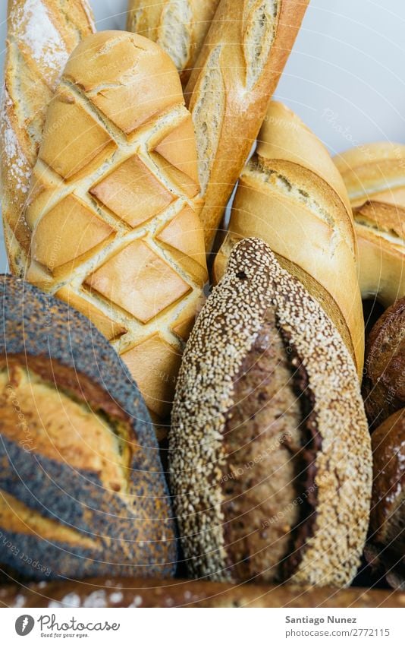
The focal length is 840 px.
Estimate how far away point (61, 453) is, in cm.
48.2
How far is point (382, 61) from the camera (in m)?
0.729
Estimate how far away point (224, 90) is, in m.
0.614
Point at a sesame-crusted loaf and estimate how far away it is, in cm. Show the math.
Position in the image: (269, 433)
Edges: (254, 238), (281, 579)
Size in the image = sqrt((281 - 254)^2 + (579 - 238)^2) = 342 px
Real size: about 21.0 cm
Depth = focal length * real size / size in the image = 840 * 21.0 / 342 = 51.6 cm
